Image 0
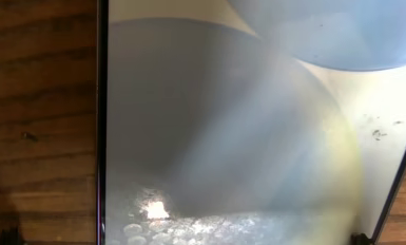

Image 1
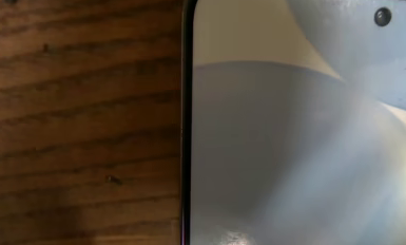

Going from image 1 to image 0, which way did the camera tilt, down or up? down
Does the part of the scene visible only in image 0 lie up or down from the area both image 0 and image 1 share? down
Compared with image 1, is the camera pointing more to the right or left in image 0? right
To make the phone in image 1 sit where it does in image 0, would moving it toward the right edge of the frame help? no
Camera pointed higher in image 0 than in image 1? no
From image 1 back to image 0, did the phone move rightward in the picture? no
